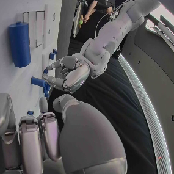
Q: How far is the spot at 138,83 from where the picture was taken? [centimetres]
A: About 204 centimetres from the camera.
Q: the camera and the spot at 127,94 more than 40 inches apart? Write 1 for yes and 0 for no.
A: 1
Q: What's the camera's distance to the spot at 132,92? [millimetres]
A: I'd estimate 1877 millimetres.
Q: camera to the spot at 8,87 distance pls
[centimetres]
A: 11 centimetres or so.
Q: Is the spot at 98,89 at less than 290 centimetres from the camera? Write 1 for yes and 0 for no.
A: 1
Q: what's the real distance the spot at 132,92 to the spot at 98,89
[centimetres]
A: Close to 103 centimetres.
